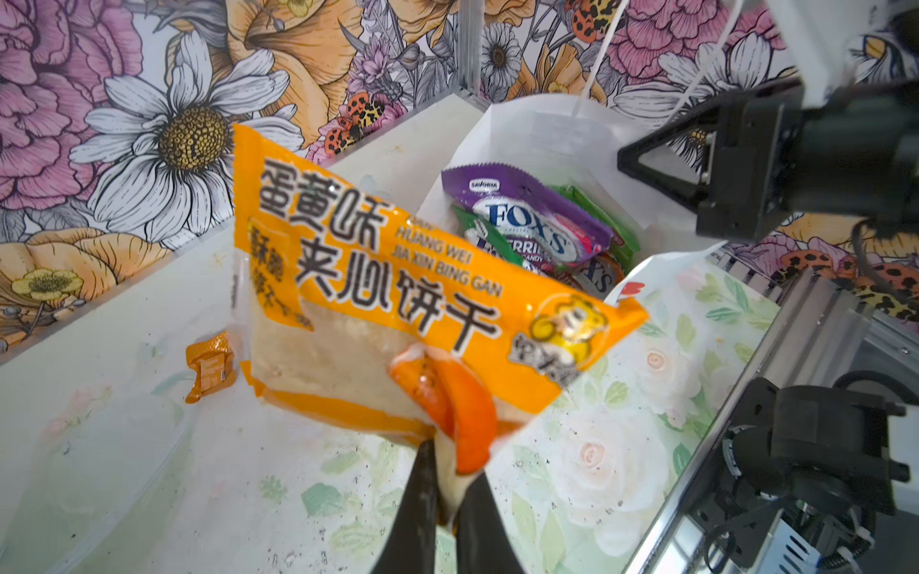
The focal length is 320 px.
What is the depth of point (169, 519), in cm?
36.2
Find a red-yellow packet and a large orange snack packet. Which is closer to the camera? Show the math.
Red-yellow packet: at (208, 355), depth ≈ 43.6 cm
Large orange snack packet: at (403, 337), depth ≈ 8.2 cm
Depths: 8.2 < 43.6
Closer: large orange snack packet
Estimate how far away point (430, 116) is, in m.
0.719
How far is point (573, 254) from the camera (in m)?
0.239
